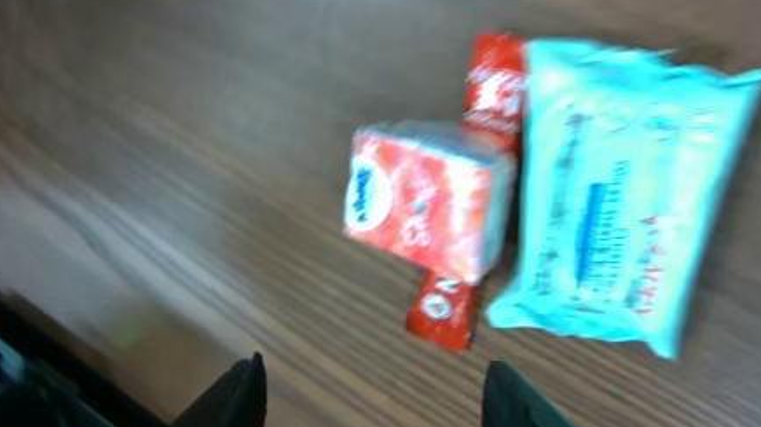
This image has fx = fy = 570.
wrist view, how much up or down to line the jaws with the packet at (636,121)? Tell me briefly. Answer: Should be 0.3 cm up.
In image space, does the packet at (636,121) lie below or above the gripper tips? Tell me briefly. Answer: The packet at (636,121) appears above the gripper tips in the image.
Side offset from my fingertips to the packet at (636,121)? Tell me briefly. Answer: Estimate: 9.8 cm to the right.
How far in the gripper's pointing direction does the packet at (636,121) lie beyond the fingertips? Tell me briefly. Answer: Roughly 13.0 cm.
